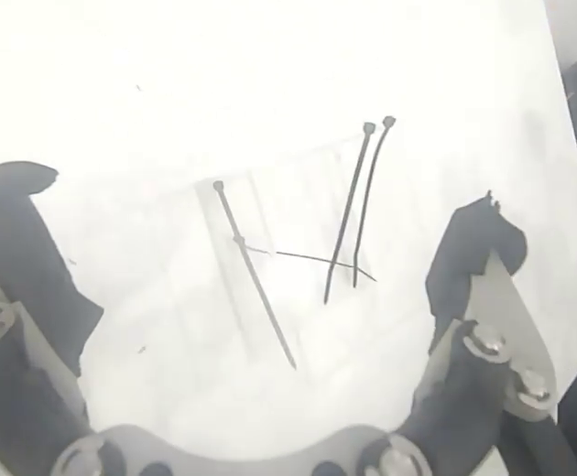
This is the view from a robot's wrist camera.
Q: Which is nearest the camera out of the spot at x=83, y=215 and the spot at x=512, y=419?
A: the spot at x=512, y=419
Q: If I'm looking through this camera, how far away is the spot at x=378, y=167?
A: around 25.7 cm
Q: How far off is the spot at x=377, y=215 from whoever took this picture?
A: around 25.7 cm
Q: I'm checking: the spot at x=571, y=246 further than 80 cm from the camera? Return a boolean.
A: false
